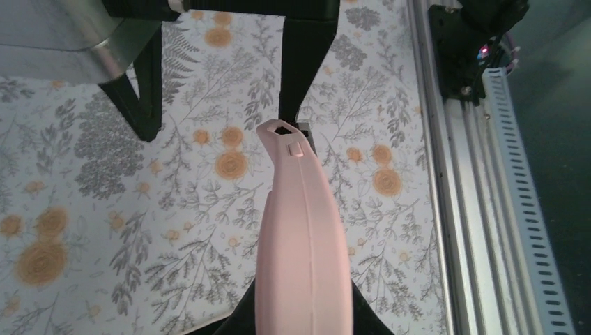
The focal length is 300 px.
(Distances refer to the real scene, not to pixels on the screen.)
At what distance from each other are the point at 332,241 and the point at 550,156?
1.739ft

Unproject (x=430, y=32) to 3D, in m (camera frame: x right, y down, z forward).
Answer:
(0.233, -0.233, 0.521)

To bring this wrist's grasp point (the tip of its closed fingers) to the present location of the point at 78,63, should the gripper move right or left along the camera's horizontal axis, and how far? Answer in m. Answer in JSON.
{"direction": "left", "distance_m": 0.052}

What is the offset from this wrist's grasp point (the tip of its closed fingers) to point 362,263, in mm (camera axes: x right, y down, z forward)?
(75, 78, 257)

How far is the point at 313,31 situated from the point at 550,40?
0.66m

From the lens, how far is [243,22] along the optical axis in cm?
47.9

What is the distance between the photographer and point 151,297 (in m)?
0.31

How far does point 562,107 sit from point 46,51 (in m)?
0.65

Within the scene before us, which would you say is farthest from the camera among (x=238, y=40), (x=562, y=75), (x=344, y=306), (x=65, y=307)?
(x=562, y=75)

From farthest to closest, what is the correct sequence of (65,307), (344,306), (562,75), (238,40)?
(562,75), (238,40), (65,307), (344,306)

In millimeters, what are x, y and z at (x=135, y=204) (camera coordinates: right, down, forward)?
(-186, 43, 345)

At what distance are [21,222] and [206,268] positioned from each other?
20.6 centimetres

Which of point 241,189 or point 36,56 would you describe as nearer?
point 36,56

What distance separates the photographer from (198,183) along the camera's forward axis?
1.197 ft

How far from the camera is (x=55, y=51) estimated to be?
6.6 cm

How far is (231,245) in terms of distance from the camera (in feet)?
1.12

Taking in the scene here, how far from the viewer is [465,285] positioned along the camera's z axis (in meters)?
0.35

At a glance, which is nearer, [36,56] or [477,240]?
[36,56]

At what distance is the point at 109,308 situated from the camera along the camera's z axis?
0.989ft

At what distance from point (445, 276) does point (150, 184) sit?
369 millimetres

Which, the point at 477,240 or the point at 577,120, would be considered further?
the point at 577,120

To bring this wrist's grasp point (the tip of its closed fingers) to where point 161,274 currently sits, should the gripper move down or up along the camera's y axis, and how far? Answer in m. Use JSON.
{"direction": "down", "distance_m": 0.081}

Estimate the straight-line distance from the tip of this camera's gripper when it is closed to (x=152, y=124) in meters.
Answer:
0.14

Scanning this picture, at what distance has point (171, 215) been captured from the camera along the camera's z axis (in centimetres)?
34.6

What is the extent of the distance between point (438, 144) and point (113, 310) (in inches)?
17.61

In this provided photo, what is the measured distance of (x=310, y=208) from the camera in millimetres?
72

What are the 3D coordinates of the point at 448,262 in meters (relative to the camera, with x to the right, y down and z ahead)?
(0.185, 0.117, 0.365)
